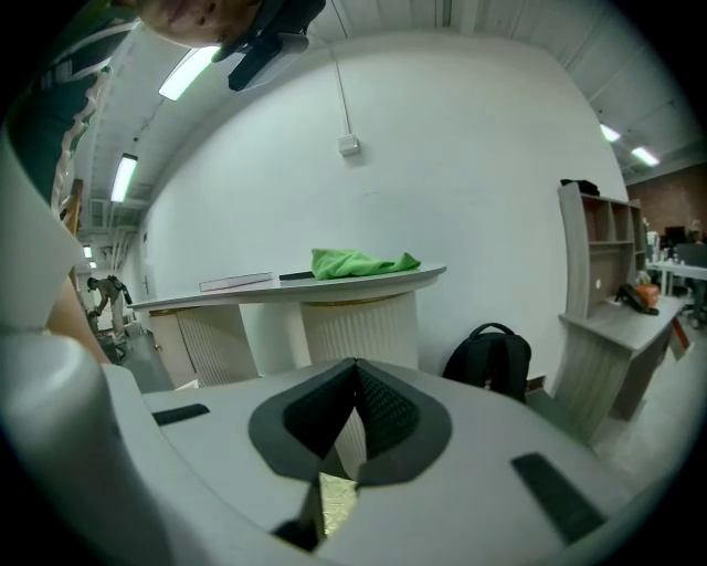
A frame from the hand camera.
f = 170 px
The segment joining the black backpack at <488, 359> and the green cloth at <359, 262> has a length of 52 centimetres.
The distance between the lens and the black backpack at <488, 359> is 41 centimetres.
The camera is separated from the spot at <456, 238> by 59 centimetres.
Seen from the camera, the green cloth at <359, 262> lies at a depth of 24 centimetres.
